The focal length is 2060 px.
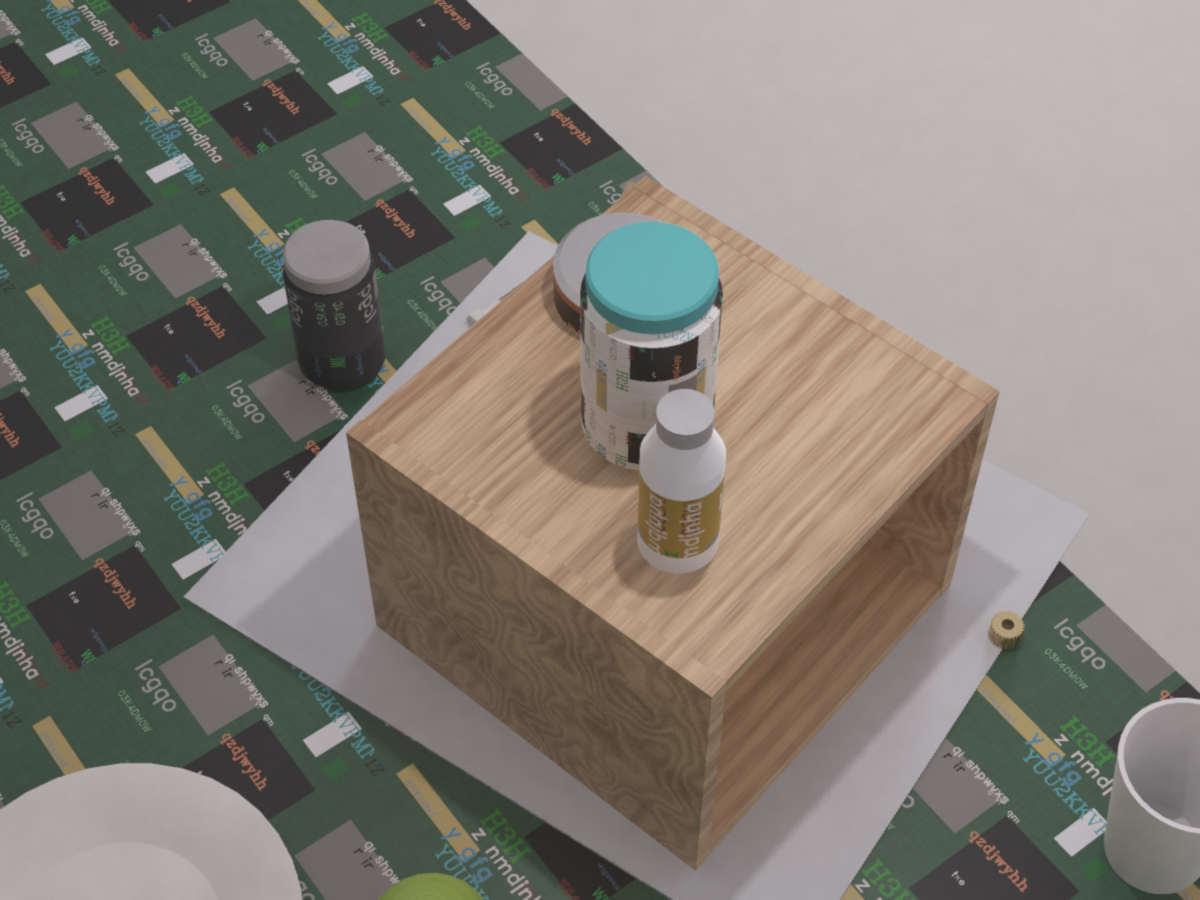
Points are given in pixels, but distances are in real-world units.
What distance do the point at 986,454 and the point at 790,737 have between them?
108.5 cm

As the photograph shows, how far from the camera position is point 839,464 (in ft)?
3.88

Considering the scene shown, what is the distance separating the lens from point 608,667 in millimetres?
1155

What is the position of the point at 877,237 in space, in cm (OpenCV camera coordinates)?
(34.1, -26.1, 252.2)

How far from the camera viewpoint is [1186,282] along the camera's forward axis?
8.135 feet

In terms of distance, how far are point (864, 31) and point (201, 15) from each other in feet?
4.08

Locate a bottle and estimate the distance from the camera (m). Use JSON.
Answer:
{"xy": [681, 484], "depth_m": 1.072}

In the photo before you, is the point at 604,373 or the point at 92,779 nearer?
the point at 604,373

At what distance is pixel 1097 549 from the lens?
7.367 feet

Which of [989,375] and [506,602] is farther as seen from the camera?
[989,375]

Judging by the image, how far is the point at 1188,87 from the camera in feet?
8.80

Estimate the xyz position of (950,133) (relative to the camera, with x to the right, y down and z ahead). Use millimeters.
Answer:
(449, -405, 2631)

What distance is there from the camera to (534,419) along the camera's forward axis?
120.2cm

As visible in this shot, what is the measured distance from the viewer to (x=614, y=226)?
1.25 meters

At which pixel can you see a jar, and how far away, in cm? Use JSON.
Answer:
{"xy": [645, 331], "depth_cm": 107.9}

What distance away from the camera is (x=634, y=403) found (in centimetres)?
112.4

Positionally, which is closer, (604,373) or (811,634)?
(604,373)

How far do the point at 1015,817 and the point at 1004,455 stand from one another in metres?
1.08

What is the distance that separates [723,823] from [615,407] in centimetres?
29.3
